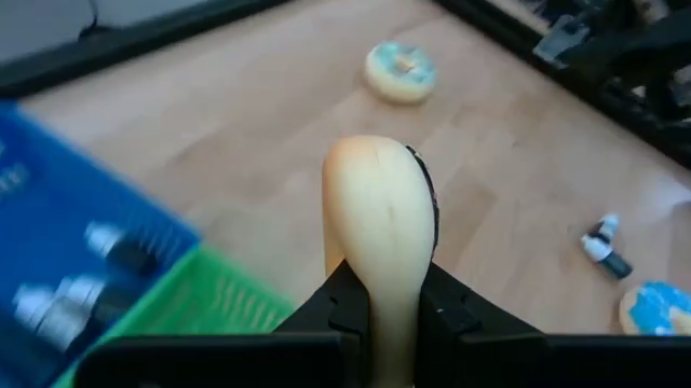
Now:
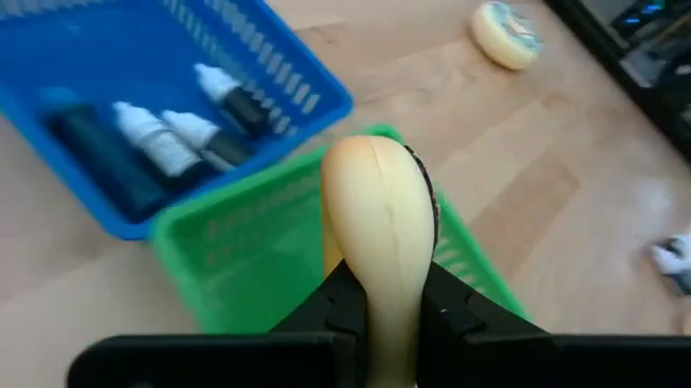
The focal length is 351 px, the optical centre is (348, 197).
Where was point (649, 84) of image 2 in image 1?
[565, 65]
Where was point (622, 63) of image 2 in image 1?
[535, 50]
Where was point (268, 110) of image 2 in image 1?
[153, 249]
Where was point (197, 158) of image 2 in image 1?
[85, 324]
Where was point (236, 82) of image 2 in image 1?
[123, 232]
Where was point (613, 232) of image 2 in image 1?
[539, 234]
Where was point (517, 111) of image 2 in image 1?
[423, 143]
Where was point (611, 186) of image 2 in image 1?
[534, 186]
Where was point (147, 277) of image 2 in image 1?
out of view
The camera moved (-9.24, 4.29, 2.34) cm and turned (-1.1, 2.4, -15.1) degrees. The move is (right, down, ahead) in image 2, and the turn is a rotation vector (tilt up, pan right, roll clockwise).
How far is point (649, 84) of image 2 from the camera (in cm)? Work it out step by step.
Match in image 1: (565, 65)
Lens distortion: small
Without the rotation = (565, 65) rotated by (1.1, -2.4, 15.1) degrees = (573, 119)
Disparity in x = 573 - 649 = -76 px
Pixels from centre = 573 - 348 = 225 px
Depth = (focal length · move right - pixels from centre · move ahead) / disparity = (351 · (-9.24) - 225 · 2.34) / (-76) = (-3243.24 - 526.5) / (-76) = -3769.74 / (-76) = 49.6 cm
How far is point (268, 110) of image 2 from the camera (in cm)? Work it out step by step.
Match in image 1: (153, 249)
Lens distortion: small
Without the rotation = (153, 249) rotated by (1.1, -2.4, 15.1) degrees = (128, 188)
Disparity in x = 128 - 268 = -140 px
Pixels from centre = 128 - 348 = -220 px
Depth = (focal length · move right - pixels from centre · move ahead) / disparity = (351 · (-9.24) - (-220) · 2.34) / (-140) = (-3243.24 - (-514.8)) / (-140) = -2728.44 / (-140) = 19.5 cm
